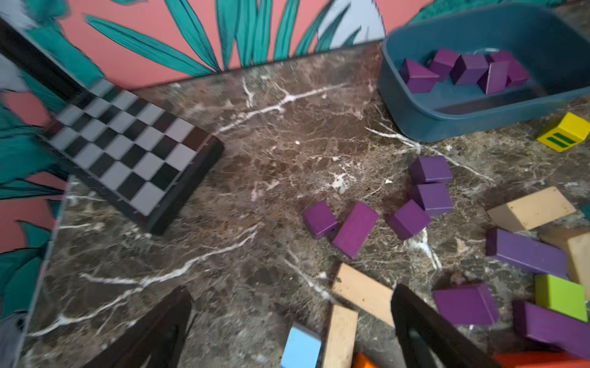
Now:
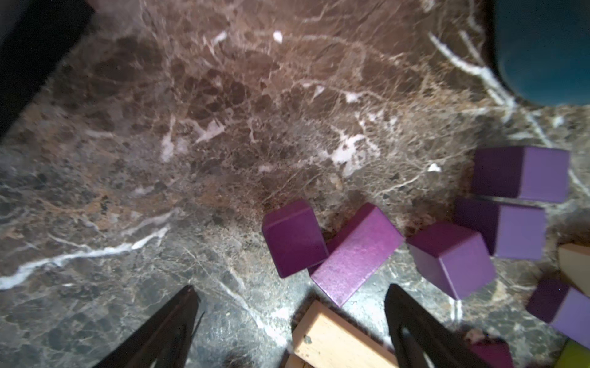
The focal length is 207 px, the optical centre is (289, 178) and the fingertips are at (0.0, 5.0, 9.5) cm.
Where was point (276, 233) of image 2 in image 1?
[309, 217]
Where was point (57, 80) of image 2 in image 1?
[209, 176]
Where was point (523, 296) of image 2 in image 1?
[479, 246]
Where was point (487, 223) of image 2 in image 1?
[417, 195]
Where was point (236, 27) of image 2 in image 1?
[279, 143]
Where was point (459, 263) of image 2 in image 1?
[406, 215]
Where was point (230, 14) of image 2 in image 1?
[276, 139]
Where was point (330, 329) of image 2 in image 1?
[350, 271]
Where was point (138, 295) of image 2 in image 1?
[241, 272]
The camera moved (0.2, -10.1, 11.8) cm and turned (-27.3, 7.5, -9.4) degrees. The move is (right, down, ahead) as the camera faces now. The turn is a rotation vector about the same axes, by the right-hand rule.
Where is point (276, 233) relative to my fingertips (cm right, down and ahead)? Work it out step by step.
In image 1: (309, 217)
Lens distortion: small
With the camera's turn undone = (309, 217) rotated by (27.3, -7.5, 9.4) degrees = (283, 117)
Shift in y = 117 - 233 = -116 px
Pixels from centre = 117 - 178 = -61 px
Depth = (focal length * move down - pixels from centre * move ahead) / shift = (207 * (-10.1) - (-61) * 11.8) / (-116) = (-2090.7 - (-719.8)) / (-116) = -1370.9 / (-116) = 11.8 cm
Right of the camera: about -0.7 cm
Down from the camera: about 2.9 cm
From the fingertips = (right, down, depth) - fingertips = (-0.7, 2.9, 11.8) - (0.0, 5.0, 9.5) = (-0.7, -2.1, 2.3) cm
If I closed now, would that point be between the fingertips? no
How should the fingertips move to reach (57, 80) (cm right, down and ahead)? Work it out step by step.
In image 1: (209, 176)
Lens distortion: small
With the camera's turn undone = (209, 176) rotated by (27.3, -7.5, 9.4) degrees = (171, 45)
Shift in x = 171 - 57 = 114 px
Pixels from centre = 171 - 289 = -118 px
Depth = (focal length * move right - pixels from centre * move ahead) / shift = (207 * 0.2 - (-118) * 11.8) / 114 = (41.4 - (-1392.4)) / 114 = 1433.8 / 114 = 12.6 cm
Right of the camera: about -14.2 cm
Down from the camera: about -5.6 cm
From the fingertips = (right, down, depth) - fingertips = (-14.2, -5.6, 12.6) - (0.0, 5.0, 9.5) = (-14.2, -10.6, 3.1) cm
If I closed now, would that point be between the fingertips? no
